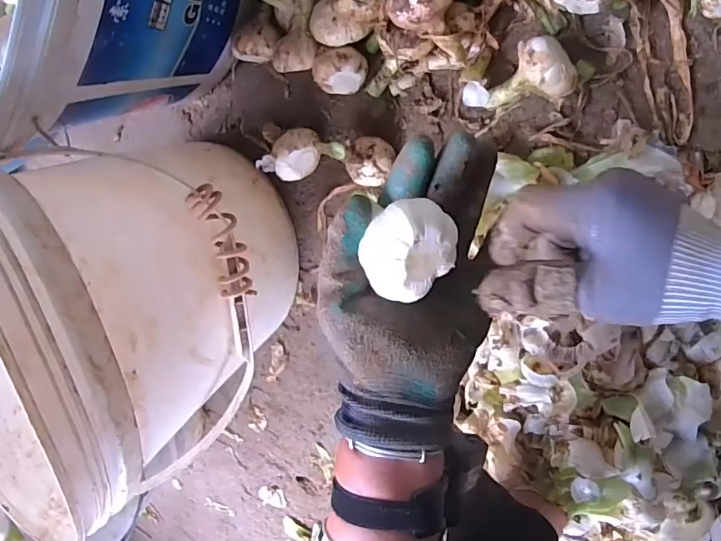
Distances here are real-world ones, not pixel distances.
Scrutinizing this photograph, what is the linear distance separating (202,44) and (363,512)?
0.434 meters

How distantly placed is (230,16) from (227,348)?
0.324 m

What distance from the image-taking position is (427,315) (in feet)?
0.926

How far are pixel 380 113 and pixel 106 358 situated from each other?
0.337 meters

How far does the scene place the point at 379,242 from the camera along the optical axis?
25.7 centimetres

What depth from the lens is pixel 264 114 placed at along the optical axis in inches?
21.20

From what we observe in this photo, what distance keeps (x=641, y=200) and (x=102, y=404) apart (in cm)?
33.4

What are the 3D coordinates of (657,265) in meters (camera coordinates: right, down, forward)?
(0.131, -0.002, 0.201)

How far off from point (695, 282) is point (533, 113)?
28.4cm

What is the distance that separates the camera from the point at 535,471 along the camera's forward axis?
506 mm

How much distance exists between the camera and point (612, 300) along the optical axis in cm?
21.3

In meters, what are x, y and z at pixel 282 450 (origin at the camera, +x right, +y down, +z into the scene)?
(-0.122, 0.250, 0.697)

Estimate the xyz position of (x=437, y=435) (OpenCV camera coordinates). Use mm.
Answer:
(43, 98, 293)

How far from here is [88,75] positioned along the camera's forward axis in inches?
13.79

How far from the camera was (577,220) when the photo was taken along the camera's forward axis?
8.75 inches

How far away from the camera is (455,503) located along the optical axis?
13.26 inches

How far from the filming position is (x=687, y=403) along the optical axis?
1.161 feet
